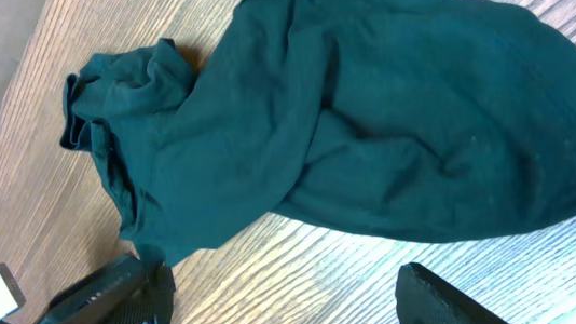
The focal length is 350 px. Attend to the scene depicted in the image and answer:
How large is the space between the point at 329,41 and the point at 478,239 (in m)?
0.172

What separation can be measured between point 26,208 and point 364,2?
48.6 cm

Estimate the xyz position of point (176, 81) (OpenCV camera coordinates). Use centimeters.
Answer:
(-9.0, -6.5, 27.8)

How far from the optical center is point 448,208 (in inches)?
9.46

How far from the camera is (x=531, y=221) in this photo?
0.717ft

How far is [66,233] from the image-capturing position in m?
0.429

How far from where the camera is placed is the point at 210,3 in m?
0.305

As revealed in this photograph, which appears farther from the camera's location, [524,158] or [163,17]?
[163,17]

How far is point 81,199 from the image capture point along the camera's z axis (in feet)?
1.341

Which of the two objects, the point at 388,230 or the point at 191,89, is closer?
the point at 388,230

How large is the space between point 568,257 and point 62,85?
1.634 feet

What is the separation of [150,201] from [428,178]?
248 mm

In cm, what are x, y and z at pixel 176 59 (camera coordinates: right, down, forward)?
(-9.1, -8.3, 28.1)

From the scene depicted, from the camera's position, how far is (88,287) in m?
0.303

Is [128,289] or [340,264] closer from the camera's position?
[128,289]

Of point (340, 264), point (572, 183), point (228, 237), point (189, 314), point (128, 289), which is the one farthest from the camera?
point (189, 314)

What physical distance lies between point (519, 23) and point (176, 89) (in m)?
0.240

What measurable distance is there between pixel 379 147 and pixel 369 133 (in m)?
0.013

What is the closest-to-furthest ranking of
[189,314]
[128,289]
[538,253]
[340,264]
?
[128,289] → [538,253] → [340,264] → [189,314]

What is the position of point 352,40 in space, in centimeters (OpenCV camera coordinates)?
(4.7, -8.9, 25.5)

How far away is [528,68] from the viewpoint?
20.6cm

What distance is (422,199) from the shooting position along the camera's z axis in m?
0.249

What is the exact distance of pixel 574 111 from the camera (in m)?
0.200
